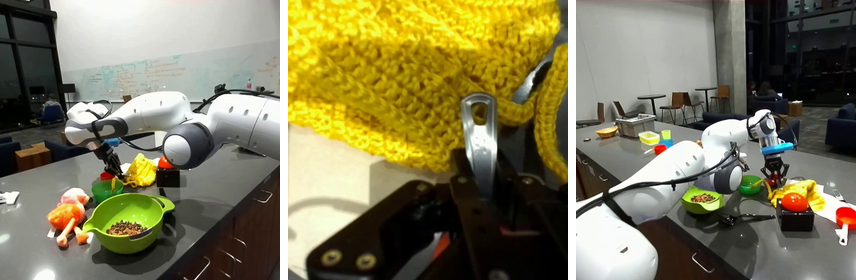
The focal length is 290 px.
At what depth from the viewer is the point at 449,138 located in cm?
17.5

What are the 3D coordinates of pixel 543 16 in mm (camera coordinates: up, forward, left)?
(75, 174, -70)

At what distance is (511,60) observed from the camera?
6.97 inches

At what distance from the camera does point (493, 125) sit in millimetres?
155

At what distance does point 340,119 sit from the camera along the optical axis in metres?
0.191

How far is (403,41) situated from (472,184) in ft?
0.286

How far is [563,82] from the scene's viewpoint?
0.172 meters

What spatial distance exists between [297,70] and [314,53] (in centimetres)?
1.5

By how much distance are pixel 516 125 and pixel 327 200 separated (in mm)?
139

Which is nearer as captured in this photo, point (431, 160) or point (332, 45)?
point (332, 45)

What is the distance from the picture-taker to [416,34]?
0.161 metres

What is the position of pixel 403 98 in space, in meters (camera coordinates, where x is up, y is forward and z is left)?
(0.023, 0.161, 0.014)

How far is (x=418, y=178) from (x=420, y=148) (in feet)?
0.083

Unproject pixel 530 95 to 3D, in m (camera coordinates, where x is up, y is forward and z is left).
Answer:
(0.030, 0.191, -0.069)

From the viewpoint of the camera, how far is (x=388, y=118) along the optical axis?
6.56 inches

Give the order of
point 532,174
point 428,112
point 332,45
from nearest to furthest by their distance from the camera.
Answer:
point 332,45
point 428,112
point 532,174

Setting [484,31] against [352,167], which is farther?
[352,167]

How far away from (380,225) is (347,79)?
87 mm

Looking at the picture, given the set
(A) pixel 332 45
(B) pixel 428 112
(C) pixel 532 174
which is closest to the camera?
(A) pixel 332 45

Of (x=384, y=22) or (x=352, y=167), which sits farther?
(x=352, y=167)

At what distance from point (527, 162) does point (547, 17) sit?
0.304 ft

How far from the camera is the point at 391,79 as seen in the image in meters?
0.158

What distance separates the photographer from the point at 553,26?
0.175 metres
